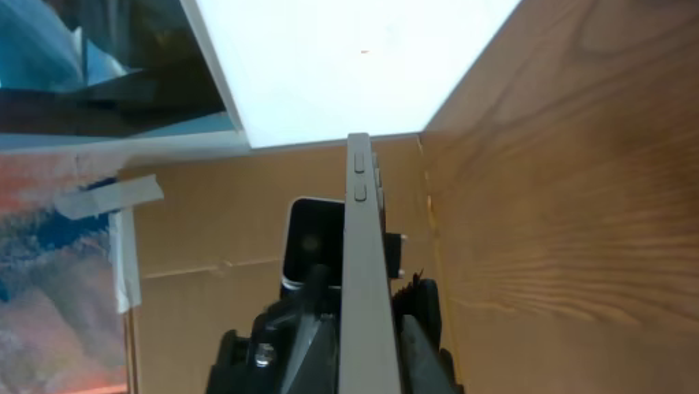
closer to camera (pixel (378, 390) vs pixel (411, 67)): Pixel (378, 390).
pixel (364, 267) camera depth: 10 cm.
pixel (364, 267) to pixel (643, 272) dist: 36 cm.
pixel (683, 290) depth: 32 cm.
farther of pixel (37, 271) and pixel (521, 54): Pixel (37, 271).
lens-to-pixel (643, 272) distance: 36 cm.
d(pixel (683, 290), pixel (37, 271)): 94 cm.
